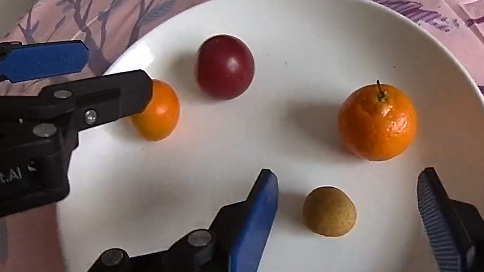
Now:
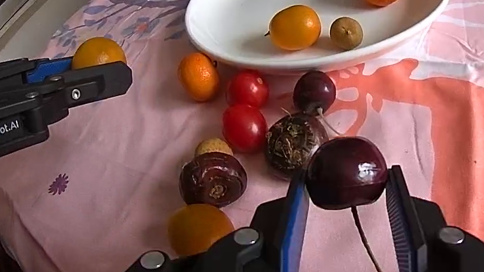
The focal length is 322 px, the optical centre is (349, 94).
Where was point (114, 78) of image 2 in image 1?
moved
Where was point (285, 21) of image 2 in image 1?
out of view
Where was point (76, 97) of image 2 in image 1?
moved
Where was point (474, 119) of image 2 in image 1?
out of view
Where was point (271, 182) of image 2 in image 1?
out of view
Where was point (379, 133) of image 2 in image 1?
out of view
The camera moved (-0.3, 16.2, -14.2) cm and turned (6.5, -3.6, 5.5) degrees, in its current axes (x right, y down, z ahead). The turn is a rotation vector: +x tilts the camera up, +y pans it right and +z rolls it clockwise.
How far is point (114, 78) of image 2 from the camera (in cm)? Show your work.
Same point in image 1: it moved, so can't triangulate
Depth ≈ 13.5 cm
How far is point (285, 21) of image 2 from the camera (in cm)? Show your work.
Same point in image 1: out of view, so can't triangulate
Depth ≈ 23.1 cm
